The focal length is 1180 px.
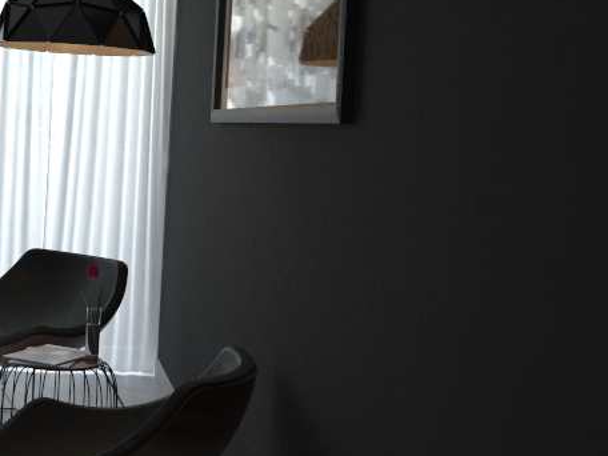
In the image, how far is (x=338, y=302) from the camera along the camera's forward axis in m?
2.72

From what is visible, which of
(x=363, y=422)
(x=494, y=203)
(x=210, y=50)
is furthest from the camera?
(x=210, y=50)

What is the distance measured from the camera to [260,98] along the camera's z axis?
370cm

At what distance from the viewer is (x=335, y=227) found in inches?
109

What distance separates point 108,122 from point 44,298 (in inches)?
41.8

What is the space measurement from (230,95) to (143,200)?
192 centimetres

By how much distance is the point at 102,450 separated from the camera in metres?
3.46

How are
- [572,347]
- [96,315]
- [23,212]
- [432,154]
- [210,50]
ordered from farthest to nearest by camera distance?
[23,212]
[210,50]
[96,315]
[432,154]
[572,347]

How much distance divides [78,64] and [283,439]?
3305 mm

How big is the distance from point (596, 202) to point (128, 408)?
2281 mm

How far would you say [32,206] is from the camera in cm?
601

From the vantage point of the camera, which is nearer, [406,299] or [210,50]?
[406,299]

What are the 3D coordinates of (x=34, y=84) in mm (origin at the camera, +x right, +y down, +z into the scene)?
(-1390, -738, 5947)

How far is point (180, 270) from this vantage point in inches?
214

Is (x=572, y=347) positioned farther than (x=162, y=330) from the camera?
No

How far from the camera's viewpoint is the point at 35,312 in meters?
5.43

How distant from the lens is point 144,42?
407cm

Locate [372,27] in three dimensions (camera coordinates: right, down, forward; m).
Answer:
(0.15, -0.43, 2.53)

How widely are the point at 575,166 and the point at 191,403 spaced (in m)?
1.50

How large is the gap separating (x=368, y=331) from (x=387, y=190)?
0.30 meters

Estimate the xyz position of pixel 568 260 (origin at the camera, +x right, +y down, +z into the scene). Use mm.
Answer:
(343, 41, 1603)

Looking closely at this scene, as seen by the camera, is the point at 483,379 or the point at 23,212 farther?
the point at 23,212

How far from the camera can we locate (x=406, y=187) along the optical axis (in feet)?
7.45
